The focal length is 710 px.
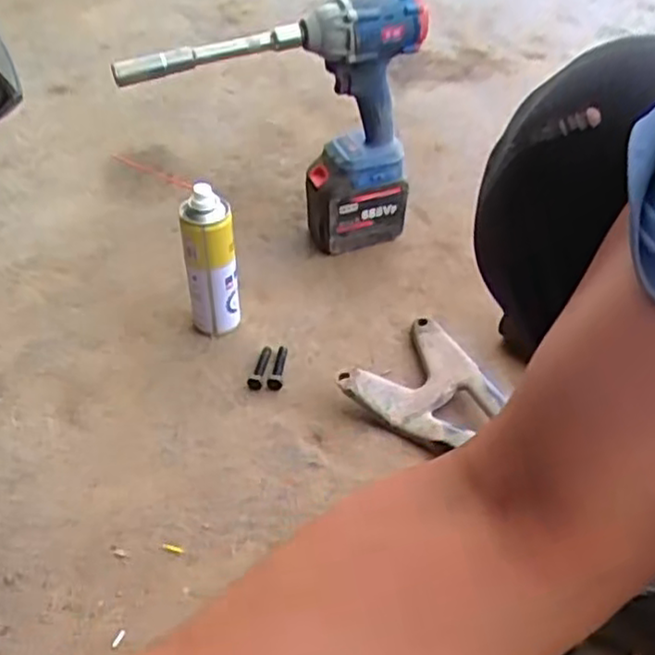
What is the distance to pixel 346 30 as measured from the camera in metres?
0.738

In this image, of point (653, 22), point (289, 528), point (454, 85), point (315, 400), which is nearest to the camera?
point (289, 528)

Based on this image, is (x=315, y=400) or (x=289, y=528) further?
(x=315, y=400)

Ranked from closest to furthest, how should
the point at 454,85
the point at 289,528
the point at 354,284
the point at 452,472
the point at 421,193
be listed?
the point at 452,472, the point at 289,528, the point at 354,284, the point at 421,193, the point at 454,85

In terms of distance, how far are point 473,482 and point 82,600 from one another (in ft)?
1.335

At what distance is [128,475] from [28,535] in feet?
0.325

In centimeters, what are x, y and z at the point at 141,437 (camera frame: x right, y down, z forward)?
(-18.4, 10.8, 69.4)

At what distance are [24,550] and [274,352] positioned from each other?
312 mm

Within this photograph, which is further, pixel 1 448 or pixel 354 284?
pixel 354 284

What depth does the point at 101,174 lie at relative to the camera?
1.057 m

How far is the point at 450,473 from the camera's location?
0.297 meters

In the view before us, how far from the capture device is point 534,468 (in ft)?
0.882

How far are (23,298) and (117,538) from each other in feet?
1.263

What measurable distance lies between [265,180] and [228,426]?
0.468m

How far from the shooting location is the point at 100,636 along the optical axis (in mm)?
540

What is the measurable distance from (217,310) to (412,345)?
0.219 metres

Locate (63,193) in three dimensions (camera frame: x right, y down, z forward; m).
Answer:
(-0.388, -0.196, 1.039)

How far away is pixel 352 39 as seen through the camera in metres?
0.717

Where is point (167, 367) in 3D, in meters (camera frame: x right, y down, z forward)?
(-0.172, 0.043, 0.759)

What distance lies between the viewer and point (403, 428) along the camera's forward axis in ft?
2.252

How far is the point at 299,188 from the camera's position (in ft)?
3.371

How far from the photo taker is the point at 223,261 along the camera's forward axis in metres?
0.741
